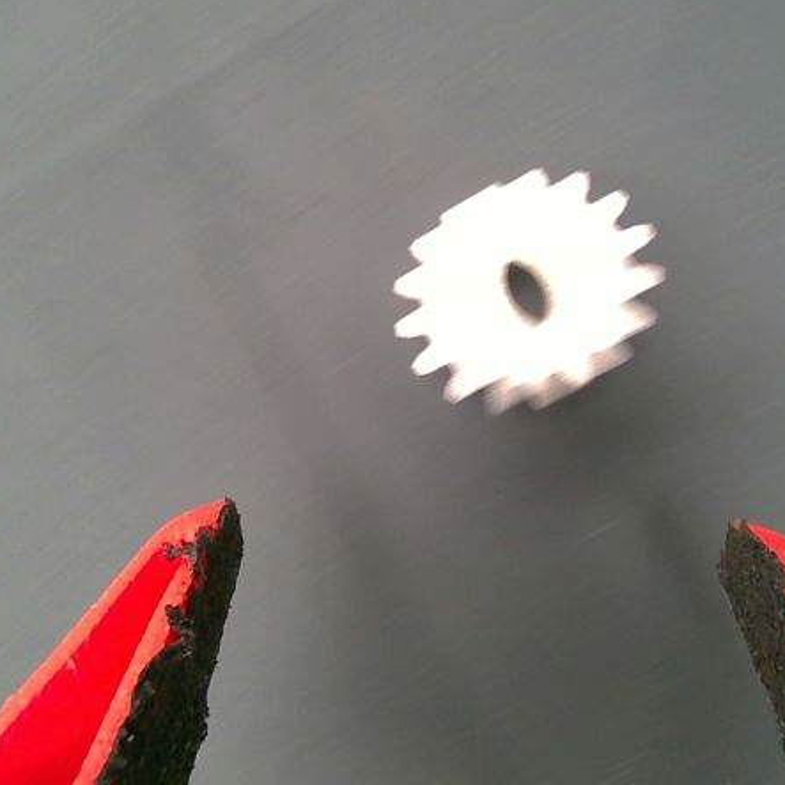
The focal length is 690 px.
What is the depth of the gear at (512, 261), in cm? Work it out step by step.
Physical size ≈ 4.0 cm
Edges: (474, 195), (582, 384)
Size in pixels = √((582 − 474)² + (384 − 195)²) = 218 px
Depth = focal length × physical size / size in pixels = 690 × 4.0 / 218 = 12.7 cm
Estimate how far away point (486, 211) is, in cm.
12.9
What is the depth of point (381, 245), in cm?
15.4
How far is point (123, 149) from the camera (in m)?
0.16
